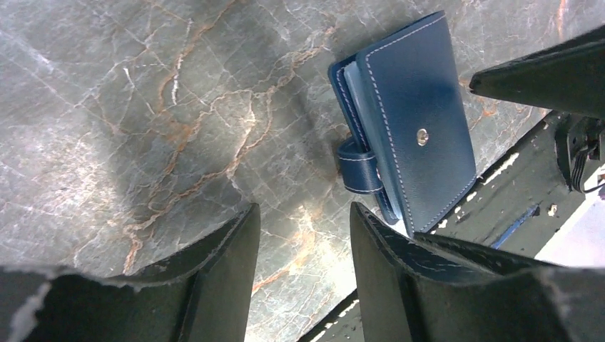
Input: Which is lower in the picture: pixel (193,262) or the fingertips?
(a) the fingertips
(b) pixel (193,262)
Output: b
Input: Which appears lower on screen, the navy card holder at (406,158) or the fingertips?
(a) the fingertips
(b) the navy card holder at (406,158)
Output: a
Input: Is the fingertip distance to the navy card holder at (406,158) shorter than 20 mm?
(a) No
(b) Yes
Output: a
